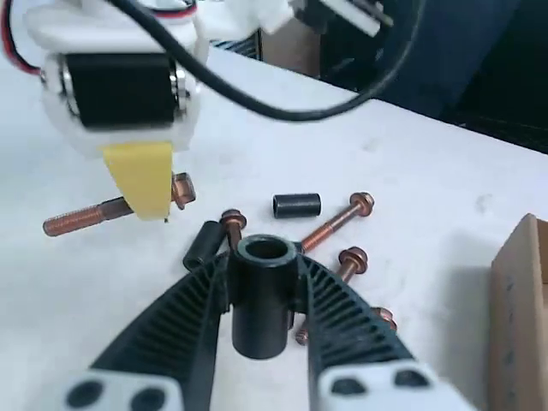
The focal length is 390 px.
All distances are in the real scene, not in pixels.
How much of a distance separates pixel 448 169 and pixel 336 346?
0.313 meters

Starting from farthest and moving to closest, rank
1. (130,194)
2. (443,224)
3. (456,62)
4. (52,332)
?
1. (456,62)
2. (443,224)
3. (52,332)
4. (130,194)

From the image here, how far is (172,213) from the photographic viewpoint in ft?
0.948

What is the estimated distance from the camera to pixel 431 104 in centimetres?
45.5

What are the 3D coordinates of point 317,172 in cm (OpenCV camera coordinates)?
(3.1, -2.9, 33.9)

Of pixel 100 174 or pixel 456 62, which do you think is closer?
pixel 100 174

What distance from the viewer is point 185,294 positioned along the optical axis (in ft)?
0.348

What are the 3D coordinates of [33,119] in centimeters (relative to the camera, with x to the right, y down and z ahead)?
(-23.5, -8.2, 36.7)

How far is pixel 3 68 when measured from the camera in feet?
1.437

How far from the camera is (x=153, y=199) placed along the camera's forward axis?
6.31 inches

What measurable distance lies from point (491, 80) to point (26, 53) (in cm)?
60.6

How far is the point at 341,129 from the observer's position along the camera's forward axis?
1.298 ft

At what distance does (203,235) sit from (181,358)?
0.570 feet

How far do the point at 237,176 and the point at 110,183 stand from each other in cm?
10.1

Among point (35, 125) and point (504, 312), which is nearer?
point (504, 312)

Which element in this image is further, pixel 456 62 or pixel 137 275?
pixel 456 62

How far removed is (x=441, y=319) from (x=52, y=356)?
0.727 feet

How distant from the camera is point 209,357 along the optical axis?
0.096 metres

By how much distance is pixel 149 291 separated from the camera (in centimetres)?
23.8

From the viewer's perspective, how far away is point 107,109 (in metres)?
0.127

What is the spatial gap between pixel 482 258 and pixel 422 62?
0.850 ft

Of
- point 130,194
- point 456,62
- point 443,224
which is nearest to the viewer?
point 130,194

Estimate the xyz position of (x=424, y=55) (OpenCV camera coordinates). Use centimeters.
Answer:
(16.1, -17.0, 43.8)
